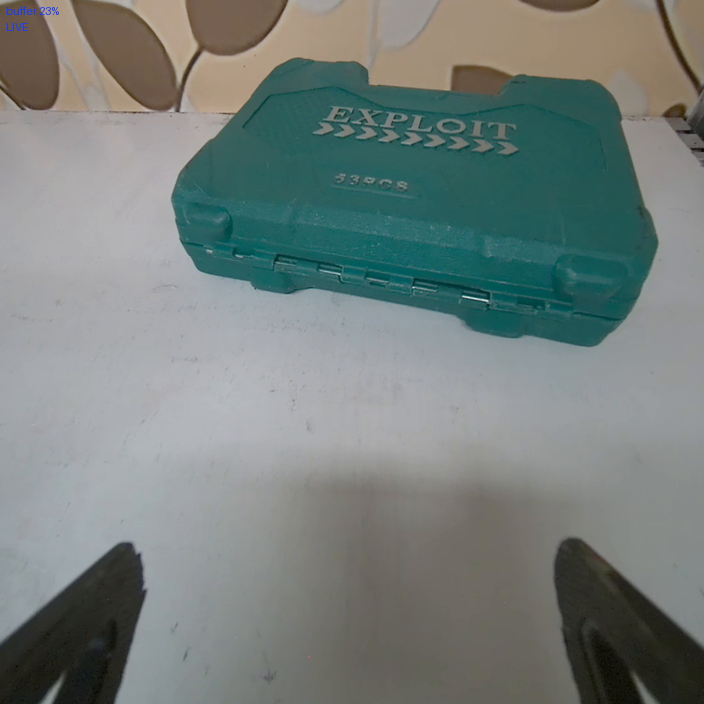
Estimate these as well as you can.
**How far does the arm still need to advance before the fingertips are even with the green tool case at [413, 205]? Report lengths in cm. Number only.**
14.6

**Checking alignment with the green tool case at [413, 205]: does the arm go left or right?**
right

